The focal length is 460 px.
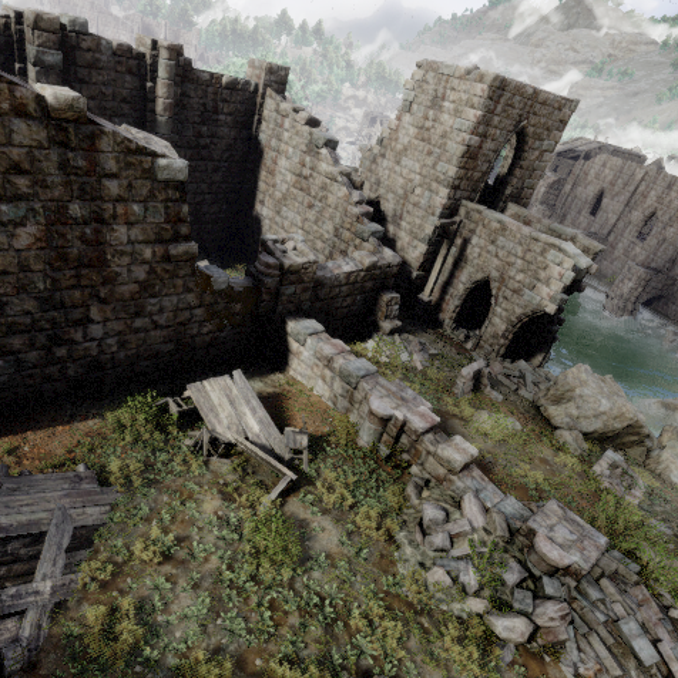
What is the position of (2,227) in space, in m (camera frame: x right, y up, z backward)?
(-6.31, 2.08, -8.16)

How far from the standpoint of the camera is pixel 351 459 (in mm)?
11410

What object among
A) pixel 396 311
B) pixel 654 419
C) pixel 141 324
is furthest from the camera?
pixel 654 419

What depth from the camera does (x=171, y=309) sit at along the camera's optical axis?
38.5 feet

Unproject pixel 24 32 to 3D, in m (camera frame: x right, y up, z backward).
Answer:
(-9.69, 9.38, -13.92)

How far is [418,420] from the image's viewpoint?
11.3 metres

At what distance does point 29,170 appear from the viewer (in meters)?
8.06

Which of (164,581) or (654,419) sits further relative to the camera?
(654,419)

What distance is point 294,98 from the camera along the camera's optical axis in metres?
68.3

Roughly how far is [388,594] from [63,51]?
18684mm

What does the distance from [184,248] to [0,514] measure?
6793 mm

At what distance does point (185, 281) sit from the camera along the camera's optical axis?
11.6 meters

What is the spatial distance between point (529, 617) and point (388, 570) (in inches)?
102

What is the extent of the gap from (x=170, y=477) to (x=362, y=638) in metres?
4.96

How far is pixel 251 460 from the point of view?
34.5 ft

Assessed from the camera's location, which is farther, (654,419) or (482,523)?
(654,419)

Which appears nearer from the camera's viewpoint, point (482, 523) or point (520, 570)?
point (520, 570)

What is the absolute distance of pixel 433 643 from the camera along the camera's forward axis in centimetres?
763

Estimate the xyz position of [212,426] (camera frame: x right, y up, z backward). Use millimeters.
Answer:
(-3071, -2131, -10650)

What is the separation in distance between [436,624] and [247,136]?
20.3 metres

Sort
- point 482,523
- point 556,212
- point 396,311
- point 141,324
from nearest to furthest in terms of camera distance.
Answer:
point 482,523, point 141,324, point 396,311, point 556,212

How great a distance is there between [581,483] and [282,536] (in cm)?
887

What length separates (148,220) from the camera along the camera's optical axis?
10.1 m
